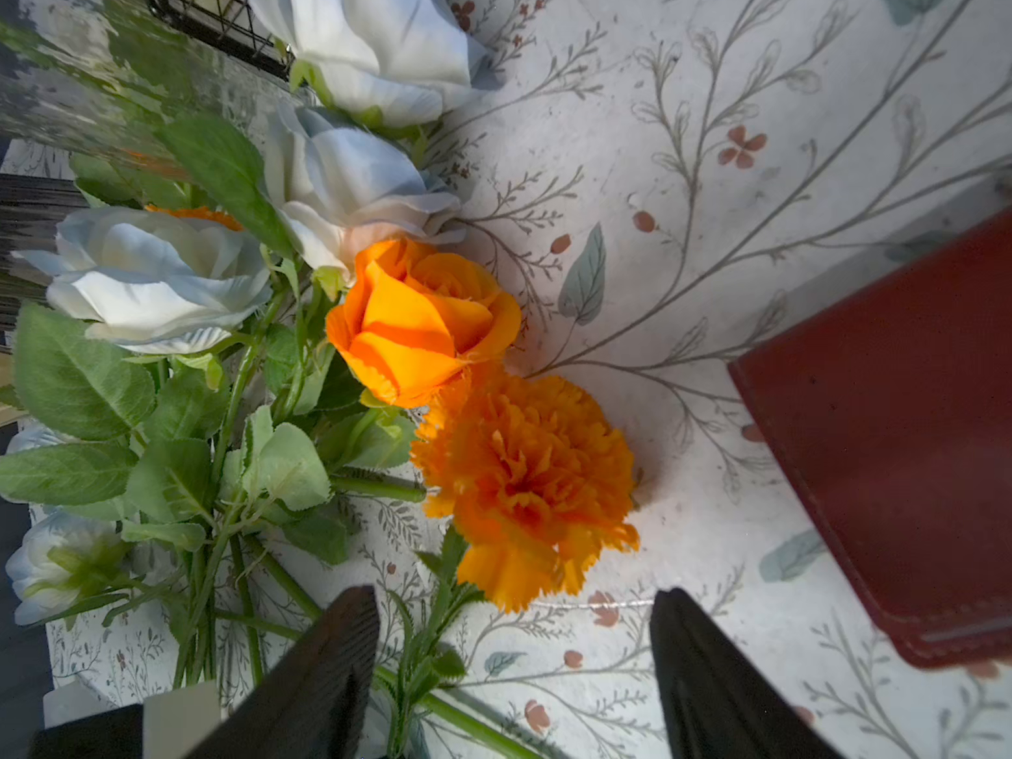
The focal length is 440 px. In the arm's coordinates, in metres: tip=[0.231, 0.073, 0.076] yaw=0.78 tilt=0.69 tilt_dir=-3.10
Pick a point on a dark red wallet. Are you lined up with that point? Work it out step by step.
Dark red wallet: at (954, 408)
Where the gripper would land if lowered straight down: (575, 558)
Gap right in the picture ≈ 0.078 m
Gap up in the picture ≈ 0.042 m
Picture right, in the arm's axes = (cos(yaw), sin(yaw)) = (cos(0.78), sin(0.78)) = (0.711, 0.703)
Picture up, in the arm's axes = (-sin(yaw), cos(yaw)) = (-0.703, 0.711)
Move = gap right · picture right + gap up · picture up = 0.078 · (0.711, 0.703) + 0.042 · (-0.703, 0.711) = (0.026, 0.085) m
Goal = tip + move = (0.231, 0.073) + (0.026, 0.085) = (0.257, 0.158) m
Length of the move = √(0.026² + 0.085²) = 0.089 m
Lined up (within 0.02 m)? 0.089 ≥ 0.02, so no
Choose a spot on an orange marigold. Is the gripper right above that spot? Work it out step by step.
Orange marigold: at (521, 452)
Where the gripper would land if lowered straight down: (575, 558)
Gap right in the picture ≈ -0.019 m
Gap up in the picture ≈ 0.025 m
Picture right, in the arm's axes = (cos(yaw), sin(yaw)) = (cos(0.78), sin(0.78)) = (0.711, 0.703)
Picture up, in the arm's axes = (-sin(yaw), cos(yaw)) = (-0.703, 0.711)
Move = gap right · picture right + gap up · picture up = -0.019 · (0.711, 0.703) + 0.025 · (-0.703, 0.711) = (-0.031, 0.004) m
Goal = tip + move = (0.231, 0.073) + (-0.031, 0.004) = (0.200, 0.077) m
Length of the move = √((-0.031)² + 0.004²) = 0.031 m
Lined up (within 0.02 m)? 0.031 ≥ 0.02, so no
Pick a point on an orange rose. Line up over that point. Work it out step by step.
Orange rose: at (426, 319)
Where the gripper would land if lowered straight down: (575, 558)
Gap right in the picture ≈ -0.047 m
Gap up in the picture ≈ 0.062 m
Picture right, in the arm's axes = (cos(yaw), sin(yaw)) = (cos(0.78), sin(0.78)) = (0.711, 0.703)
Picture up, in the arm's axes = (-sin(yaw), cos(yaw)) = (-0.703, 0.711)
Move = gap right · picture right + gap up · picture up = -0.047 · (0.711, 0.703) + 0.062 · (-0.703, 0.711) = (-0.077, 0.011) m
Goal = tip + move = (0.231, 0.073) + (-0.077, 0.011) = (0.154, 0.084) m
Length of the move = √((-0.077)² + 0.011²) = 0.078 m
Already lined up (within 0.02 m)? 0.078 ≥ 0.02, so no
